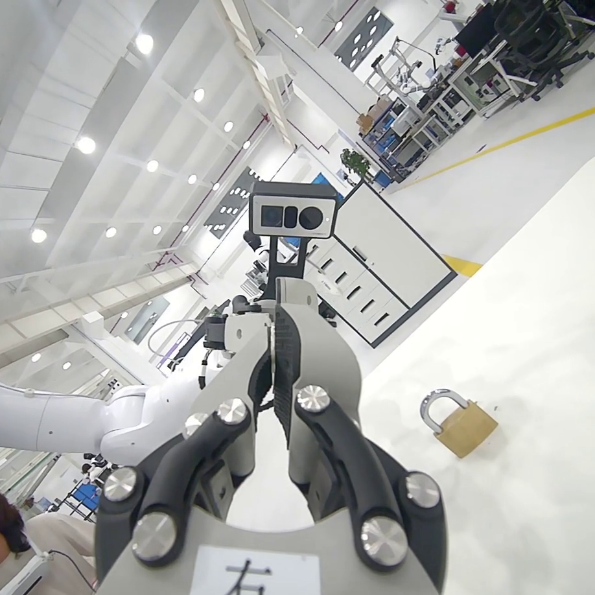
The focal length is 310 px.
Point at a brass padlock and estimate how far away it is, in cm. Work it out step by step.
Location: (458, 419)
Edge pixels: (437, 438), (471, 400)
Size in the image = sqrt((471 - 437)^2 + (438 - 400)^2) = 51 px
Real size ≈ 4.5 cm
Distance = focal length * real size / size in the image = 310 * 4.5 / 51 = 27.4 cm
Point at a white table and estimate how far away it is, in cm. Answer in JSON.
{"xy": [552, 312], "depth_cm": 28.6}
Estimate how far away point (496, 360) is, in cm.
30.9
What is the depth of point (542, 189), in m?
1.946
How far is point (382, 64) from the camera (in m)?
5.453
